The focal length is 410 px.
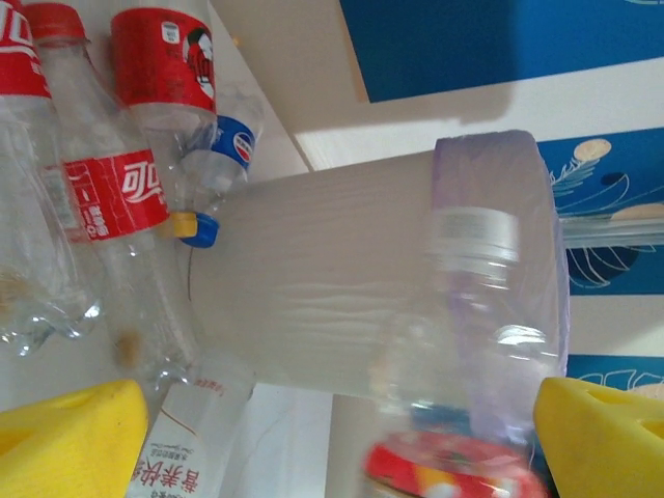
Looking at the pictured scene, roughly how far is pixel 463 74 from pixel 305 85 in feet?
0.670

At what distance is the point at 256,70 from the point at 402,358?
41.5 cm

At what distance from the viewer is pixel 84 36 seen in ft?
0.760

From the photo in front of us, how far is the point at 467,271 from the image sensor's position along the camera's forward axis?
275mm

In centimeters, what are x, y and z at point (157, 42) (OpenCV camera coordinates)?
(-11.8, -13.9, 27.1)

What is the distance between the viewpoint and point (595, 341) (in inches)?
28.74

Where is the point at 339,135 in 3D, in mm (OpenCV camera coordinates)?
(11, -175, 632)

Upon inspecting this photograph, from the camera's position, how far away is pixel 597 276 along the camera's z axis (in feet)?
2.552

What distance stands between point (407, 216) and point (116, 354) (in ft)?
0.764

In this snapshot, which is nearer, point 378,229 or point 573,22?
point 378,229

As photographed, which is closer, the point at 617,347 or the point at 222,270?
the point at 222,270

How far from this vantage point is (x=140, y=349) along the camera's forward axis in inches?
10.97

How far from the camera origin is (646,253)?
2.524ft

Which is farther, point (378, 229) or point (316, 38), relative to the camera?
point (316, 38)

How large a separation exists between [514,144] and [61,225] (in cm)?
30.4

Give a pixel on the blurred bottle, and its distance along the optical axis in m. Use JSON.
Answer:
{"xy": [467, 343], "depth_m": 0.275}

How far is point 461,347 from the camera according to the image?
0.908 ft

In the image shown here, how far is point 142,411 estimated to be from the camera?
95 mm
